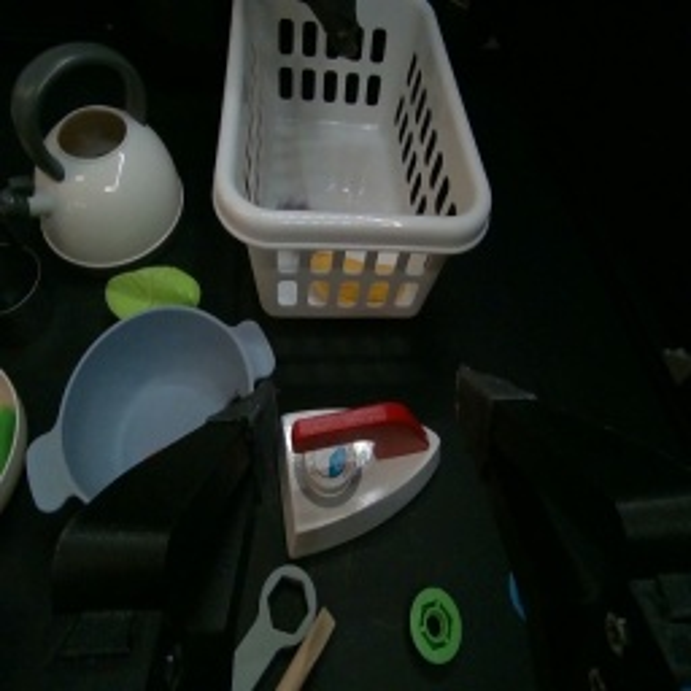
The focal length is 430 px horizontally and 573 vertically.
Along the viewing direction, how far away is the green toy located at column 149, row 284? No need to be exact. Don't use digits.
three hundred thirty-five millimetres

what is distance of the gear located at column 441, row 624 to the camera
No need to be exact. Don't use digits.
two hundred sixty-seven millimetres

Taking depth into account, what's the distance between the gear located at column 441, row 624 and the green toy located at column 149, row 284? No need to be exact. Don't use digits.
two hundred eighty-three millimetres

